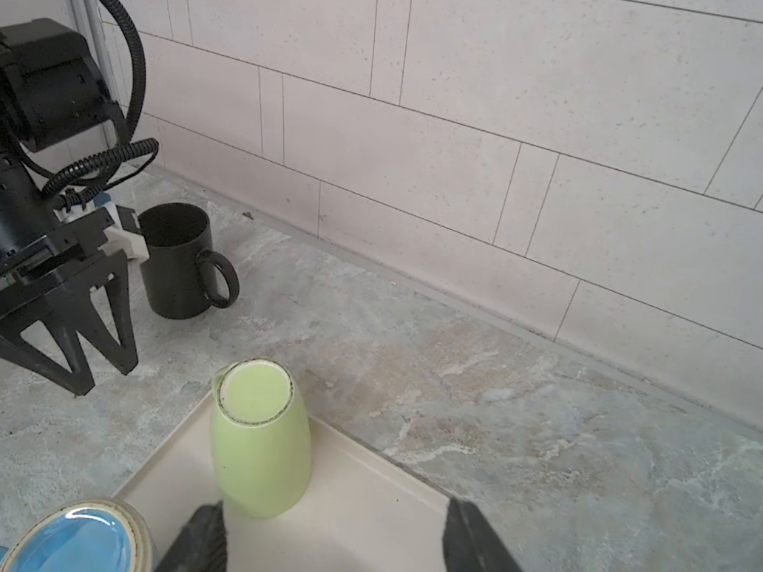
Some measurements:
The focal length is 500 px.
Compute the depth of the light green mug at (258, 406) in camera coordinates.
37.8 cm

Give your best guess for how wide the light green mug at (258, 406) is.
7.6 cm

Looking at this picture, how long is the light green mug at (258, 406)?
12.5 cm

